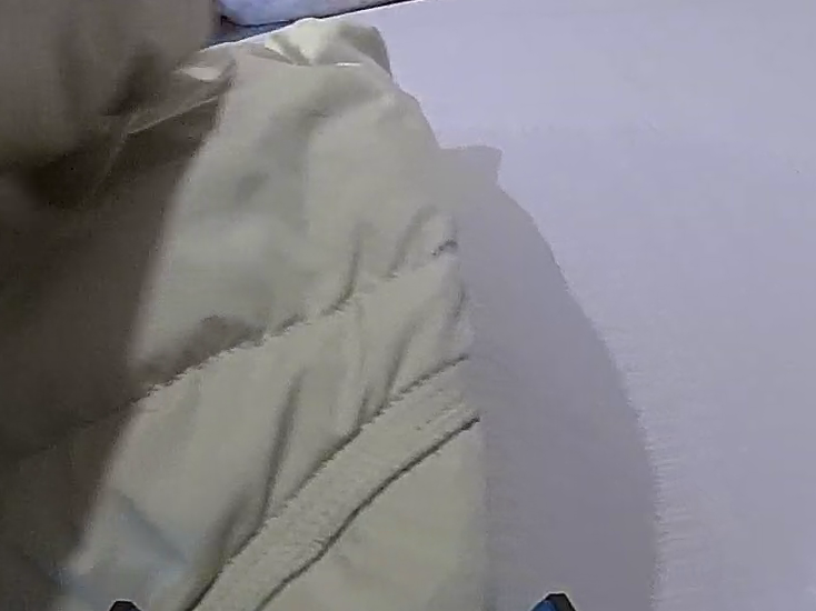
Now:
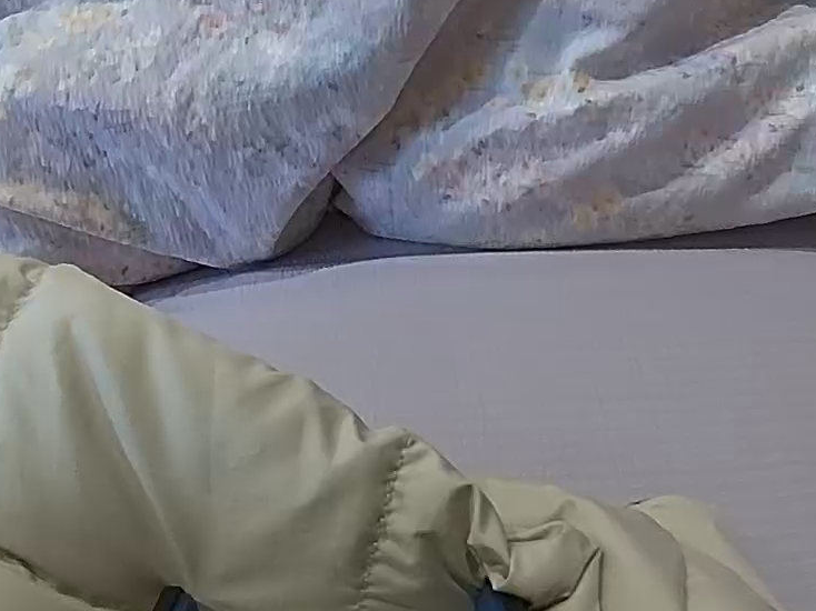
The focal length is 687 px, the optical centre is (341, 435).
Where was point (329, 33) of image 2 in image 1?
out of view
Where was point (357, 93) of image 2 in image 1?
out of view
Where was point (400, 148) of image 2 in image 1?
out of view
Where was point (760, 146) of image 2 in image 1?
out of view
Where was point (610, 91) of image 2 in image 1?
out of view
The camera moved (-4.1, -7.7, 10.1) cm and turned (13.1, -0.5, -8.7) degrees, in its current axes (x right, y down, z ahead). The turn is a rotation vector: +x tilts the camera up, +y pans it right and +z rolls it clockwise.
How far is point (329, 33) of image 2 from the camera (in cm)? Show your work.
Match in image 1: out of view, so can't triangulate
Depth by eye: about 24.1 cm
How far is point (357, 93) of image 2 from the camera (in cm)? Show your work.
Match in image 1: out of view, so can't triangulate
Depth by eye: about 25.4 cm
